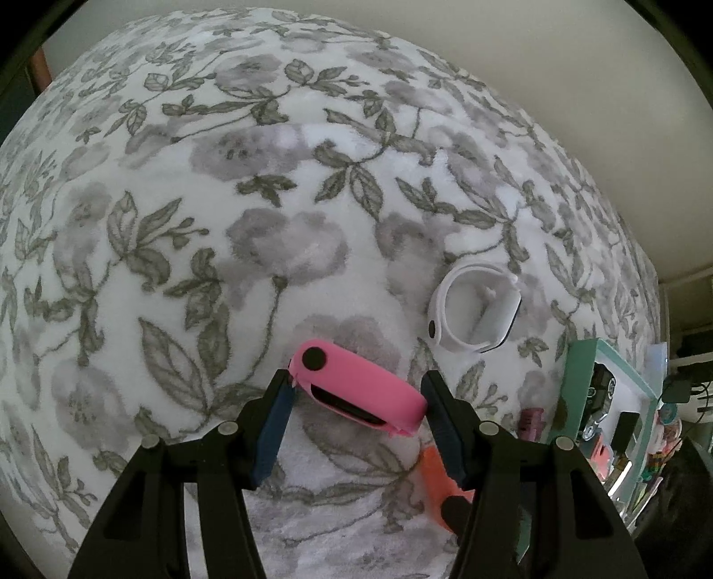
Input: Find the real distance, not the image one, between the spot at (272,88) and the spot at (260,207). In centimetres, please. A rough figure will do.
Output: They're about 12cm apart.
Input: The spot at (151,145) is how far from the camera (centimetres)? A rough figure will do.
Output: Roughly 13cm from the viewpoint.
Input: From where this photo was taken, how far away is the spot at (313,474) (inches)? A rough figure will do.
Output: The spot at (313,474) sits about 5in away.
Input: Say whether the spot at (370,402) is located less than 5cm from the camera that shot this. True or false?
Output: false
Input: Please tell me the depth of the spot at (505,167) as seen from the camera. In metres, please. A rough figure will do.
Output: Roughly 0.20m.
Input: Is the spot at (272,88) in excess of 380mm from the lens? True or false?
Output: false
